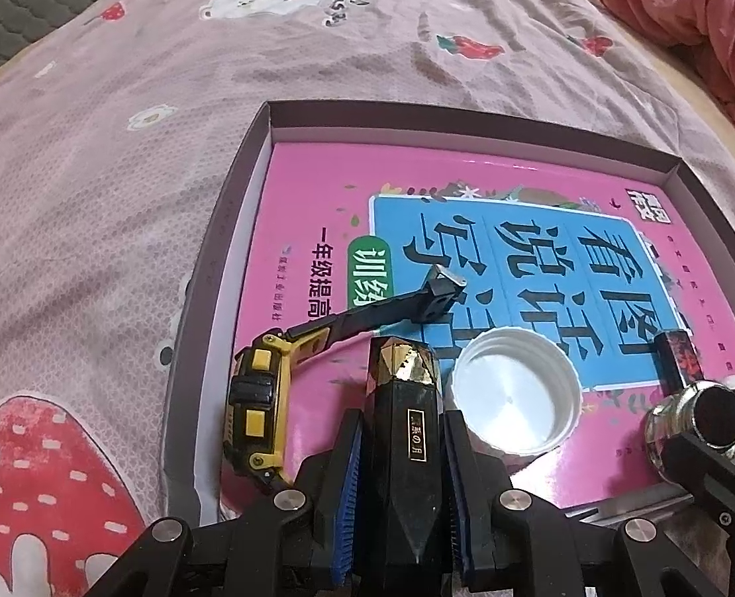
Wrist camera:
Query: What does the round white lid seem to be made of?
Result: It seems to be made of plastic.
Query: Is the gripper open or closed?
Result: The gripper is closed around a black object with a gold tip.
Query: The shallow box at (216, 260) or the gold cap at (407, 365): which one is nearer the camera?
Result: the gold cap
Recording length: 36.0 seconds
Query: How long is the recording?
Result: The recording is 36.0 seconds long.
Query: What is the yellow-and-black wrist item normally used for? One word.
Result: Timekeeping
